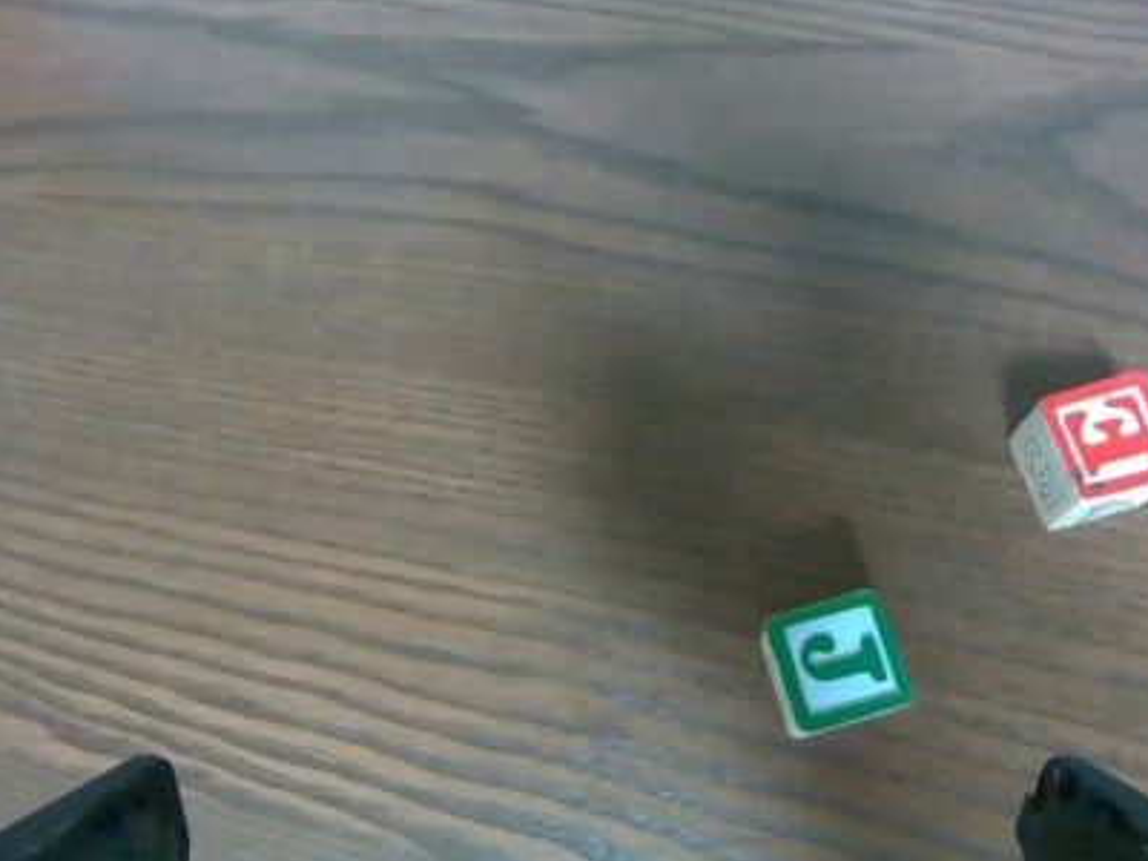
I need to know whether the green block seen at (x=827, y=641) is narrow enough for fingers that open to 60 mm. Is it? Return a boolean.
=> True
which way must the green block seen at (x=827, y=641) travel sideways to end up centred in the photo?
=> left
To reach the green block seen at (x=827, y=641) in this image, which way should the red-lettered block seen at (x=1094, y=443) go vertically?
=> down
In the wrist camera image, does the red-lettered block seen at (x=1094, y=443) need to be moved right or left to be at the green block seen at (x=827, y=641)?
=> left
